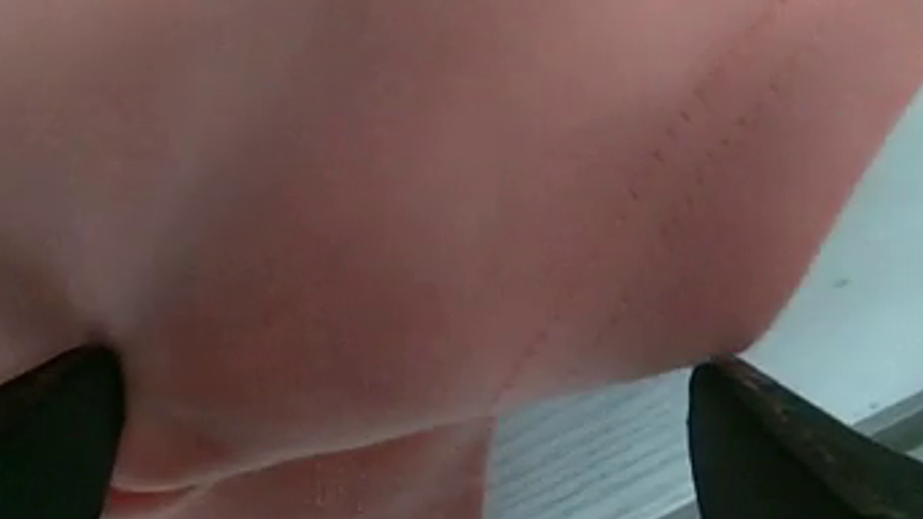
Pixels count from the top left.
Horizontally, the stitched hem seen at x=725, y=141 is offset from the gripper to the right.
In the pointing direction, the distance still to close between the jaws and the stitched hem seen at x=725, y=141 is 0.022 metres.
